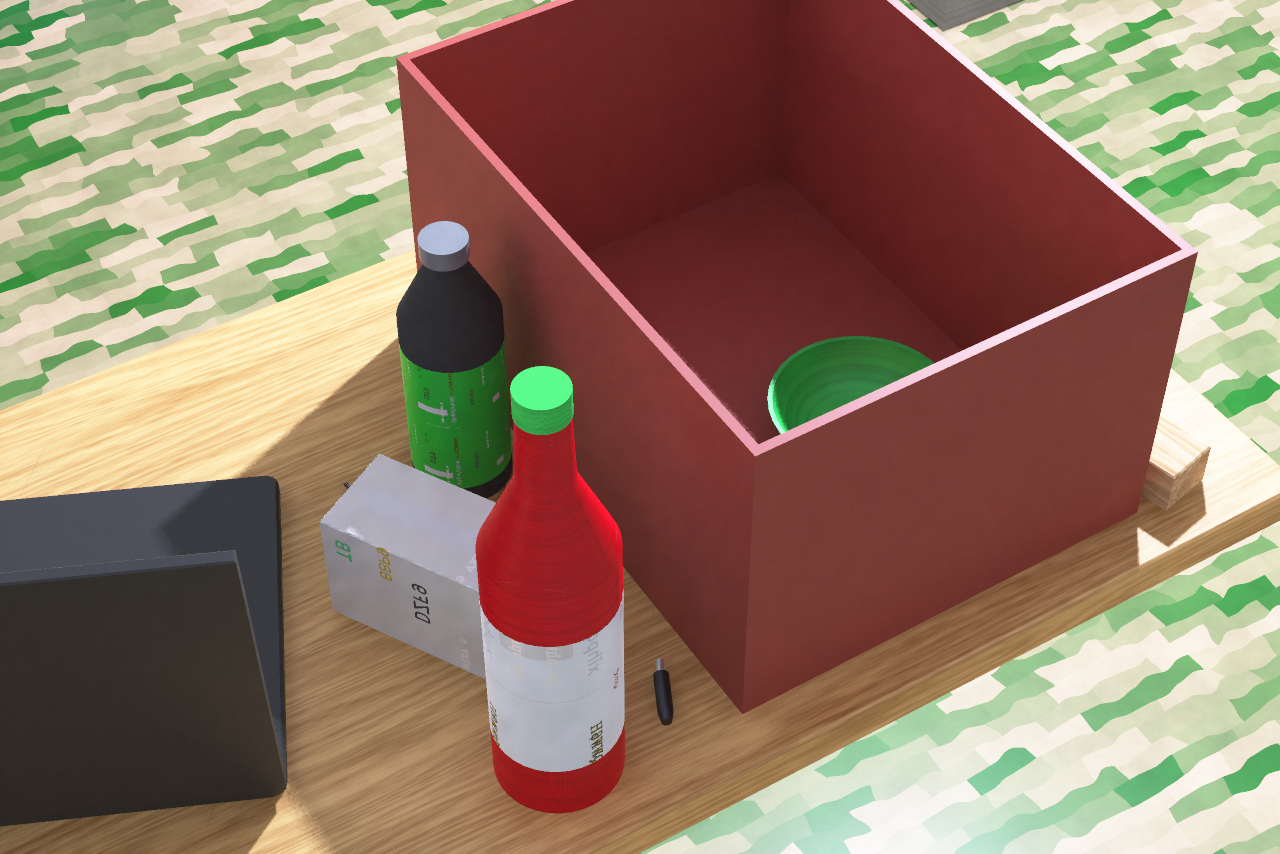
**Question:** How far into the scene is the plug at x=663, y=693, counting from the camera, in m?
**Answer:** 1.32 metres

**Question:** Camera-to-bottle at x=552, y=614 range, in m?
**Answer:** 1.15 metres

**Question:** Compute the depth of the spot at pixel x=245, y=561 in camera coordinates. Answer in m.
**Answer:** 1.39 metres

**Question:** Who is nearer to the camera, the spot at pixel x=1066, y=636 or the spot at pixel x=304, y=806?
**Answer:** the spot at pixel x=304, y=806

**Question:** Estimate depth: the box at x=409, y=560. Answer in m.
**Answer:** 1.30 metres

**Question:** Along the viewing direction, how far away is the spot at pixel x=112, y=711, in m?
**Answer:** 1.19 metres

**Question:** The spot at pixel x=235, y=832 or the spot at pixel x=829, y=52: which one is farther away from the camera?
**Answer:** the spot at pixel x=829, y=52

